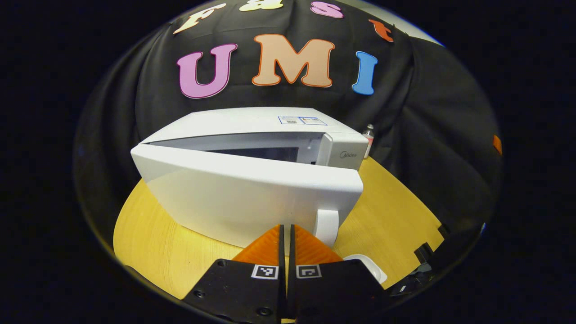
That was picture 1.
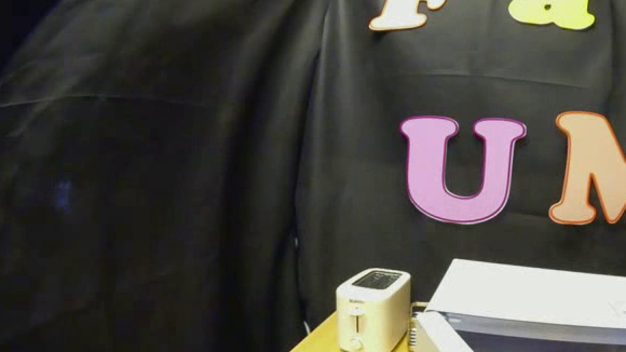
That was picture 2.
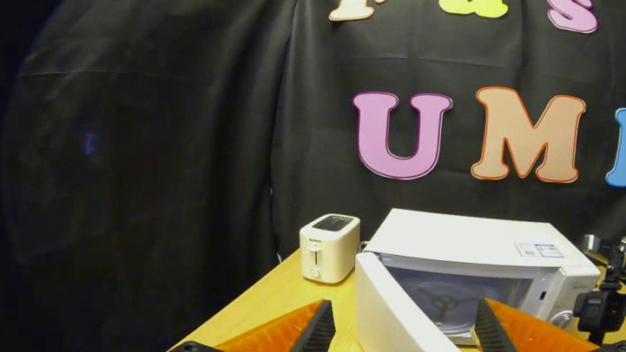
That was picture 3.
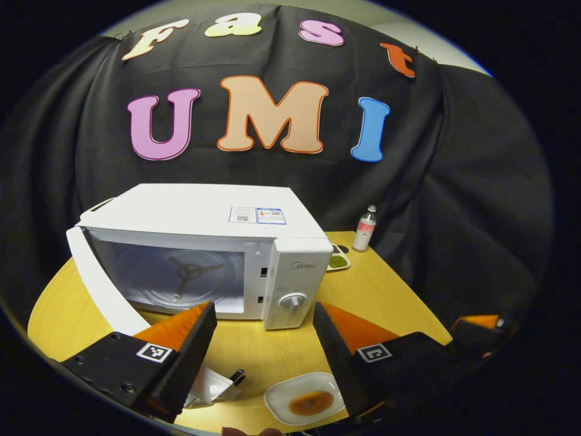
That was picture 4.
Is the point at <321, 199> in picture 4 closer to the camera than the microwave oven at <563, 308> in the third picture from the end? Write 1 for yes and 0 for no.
0
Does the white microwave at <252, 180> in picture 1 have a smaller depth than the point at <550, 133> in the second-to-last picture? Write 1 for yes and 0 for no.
1
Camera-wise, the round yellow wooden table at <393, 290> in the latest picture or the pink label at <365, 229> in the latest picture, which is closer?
The round yellow wooden table.
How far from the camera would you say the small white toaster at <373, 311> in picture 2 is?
About 60.6 centimetres.
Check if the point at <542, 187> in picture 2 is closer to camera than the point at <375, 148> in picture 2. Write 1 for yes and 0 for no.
1
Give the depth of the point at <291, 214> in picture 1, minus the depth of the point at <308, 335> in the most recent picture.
-17.5 centimetres.
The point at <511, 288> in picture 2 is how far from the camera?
About 40.5 centimetres.
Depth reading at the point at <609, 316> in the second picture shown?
About 27.3 centimetres.
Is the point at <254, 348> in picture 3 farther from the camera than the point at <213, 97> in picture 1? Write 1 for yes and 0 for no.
0
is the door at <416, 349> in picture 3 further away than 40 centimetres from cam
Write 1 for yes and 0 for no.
0
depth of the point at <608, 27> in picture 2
About 59.2 centimetres.
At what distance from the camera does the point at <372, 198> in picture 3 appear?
About 86.7 centimetres.
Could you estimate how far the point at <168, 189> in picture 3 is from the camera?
About 67.1 centimetres.
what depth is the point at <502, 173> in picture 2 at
About 71.3 centimetres.
